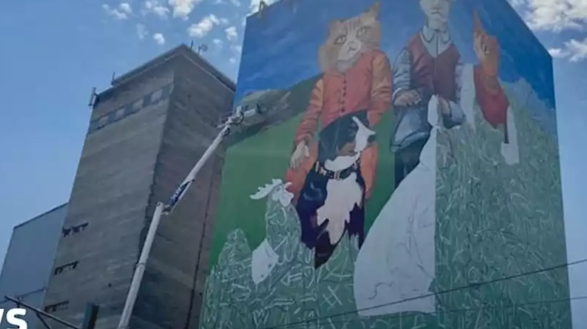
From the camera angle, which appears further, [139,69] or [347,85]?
[139,69]

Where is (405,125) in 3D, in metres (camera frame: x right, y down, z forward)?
(4.06, -1.43, 28.74)

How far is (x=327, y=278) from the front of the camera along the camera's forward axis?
28444 millimetres

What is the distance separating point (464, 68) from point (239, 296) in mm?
12693

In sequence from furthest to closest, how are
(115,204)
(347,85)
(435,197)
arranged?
(115,204)
(347,85)
(435,197)

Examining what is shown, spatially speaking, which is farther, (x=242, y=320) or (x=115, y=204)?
(x=115, y=204)

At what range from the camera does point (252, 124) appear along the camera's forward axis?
35138 mm

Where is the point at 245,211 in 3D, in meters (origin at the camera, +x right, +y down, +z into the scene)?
(-2.03, 2.00, 32.85)

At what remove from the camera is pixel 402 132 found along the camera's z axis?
94.1 ft

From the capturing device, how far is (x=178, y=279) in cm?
3600

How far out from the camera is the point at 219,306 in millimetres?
31816

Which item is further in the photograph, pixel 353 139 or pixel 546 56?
pixel 546 56

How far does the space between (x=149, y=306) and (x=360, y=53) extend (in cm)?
1427

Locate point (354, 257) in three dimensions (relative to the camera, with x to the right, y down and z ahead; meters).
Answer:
(2.17, 3.33, 28.02)

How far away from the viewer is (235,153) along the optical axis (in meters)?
35.3

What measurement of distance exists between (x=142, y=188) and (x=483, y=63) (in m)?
16.6

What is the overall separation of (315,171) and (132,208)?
10351mm

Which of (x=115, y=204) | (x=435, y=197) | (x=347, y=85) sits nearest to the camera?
(x=435, y=197)

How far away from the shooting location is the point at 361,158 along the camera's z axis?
29.5 metres

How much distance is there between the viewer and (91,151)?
41501 mm

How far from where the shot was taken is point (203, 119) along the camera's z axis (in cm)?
4029

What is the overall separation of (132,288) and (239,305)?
4.31 meters

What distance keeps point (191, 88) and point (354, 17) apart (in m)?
10.8
